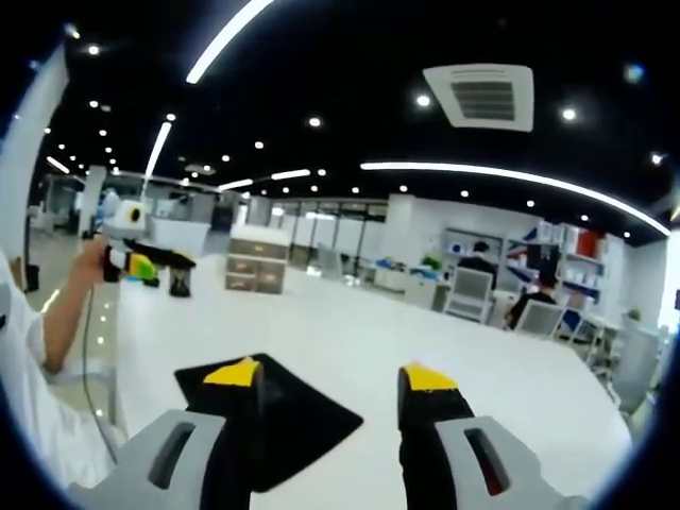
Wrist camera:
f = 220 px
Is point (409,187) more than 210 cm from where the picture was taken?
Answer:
Yes.
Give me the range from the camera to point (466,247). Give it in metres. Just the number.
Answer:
4.556
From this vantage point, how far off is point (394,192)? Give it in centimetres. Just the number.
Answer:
555.2
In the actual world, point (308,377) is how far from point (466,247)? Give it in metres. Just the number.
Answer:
5.227
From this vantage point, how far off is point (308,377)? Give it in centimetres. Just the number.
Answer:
38.1
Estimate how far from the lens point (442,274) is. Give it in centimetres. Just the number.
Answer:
311.8
